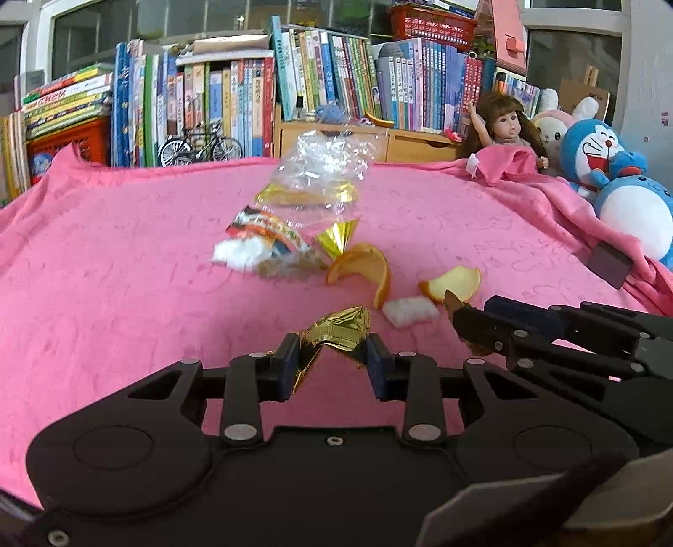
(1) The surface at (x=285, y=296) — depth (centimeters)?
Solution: 26.1 centimeters
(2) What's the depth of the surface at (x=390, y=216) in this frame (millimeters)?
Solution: 418 millimeters
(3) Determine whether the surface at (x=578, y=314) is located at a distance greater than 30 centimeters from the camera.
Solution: no
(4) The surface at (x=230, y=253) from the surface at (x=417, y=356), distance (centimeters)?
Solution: 21.3 centimeters
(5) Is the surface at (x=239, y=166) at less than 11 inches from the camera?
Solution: no
